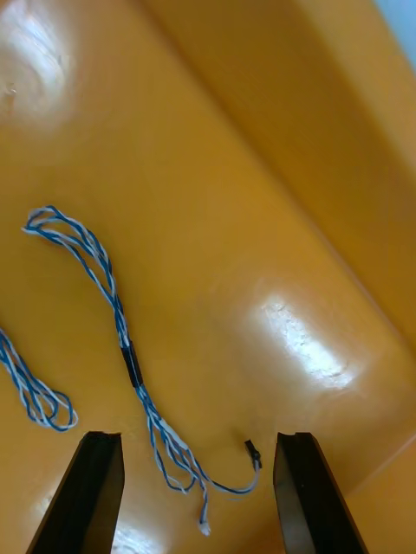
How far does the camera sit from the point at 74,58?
0.125 m

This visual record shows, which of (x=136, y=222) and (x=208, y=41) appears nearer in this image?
(x=208, y=41)

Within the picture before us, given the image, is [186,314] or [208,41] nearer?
[208,41]

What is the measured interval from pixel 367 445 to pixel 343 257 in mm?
108

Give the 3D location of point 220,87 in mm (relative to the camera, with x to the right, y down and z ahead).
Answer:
(8, -72, 130)

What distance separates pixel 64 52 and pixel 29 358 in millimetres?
121

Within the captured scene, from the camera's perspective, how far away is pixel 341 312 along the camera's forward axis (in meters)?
0.165

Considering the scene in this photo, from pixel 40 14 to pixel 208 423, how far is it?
0.181 metres

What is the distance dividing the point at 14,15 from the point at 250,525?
0.829 feet

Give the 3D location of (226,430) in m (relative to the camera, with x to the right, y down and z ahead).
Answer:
(0.013, 0.076, 0.168)

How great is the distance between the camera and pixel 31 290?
138 mm

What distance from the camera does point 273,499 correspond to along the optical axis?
0.182 metres

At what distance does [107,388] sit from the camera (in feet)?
0.500

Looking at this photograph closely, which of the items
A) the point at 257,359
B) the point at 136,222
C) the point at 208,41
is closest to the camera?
the point at 208,41

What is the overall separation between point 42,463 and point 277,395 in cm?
11.4

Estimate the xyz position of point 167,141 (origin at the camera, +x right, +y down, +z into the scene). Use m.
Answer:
(-0.013, -0.054, 0.137)

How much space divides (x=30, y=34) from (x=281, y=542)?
0.268 m

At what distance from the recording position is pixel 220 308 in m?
0.154

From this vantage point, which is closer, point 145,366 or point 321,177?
point 321,177

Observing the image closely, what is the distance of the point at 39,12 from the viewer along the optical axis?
12.0 centimetres

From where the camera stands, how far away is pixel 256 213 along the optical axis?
0.488 feet

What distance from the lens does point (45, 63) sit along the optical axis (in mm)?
123

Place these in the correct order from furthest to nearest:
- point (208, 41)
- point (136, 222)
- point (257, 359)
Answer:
1. point (257, 359)
2. point (136, 222)
3. point (208, 41)
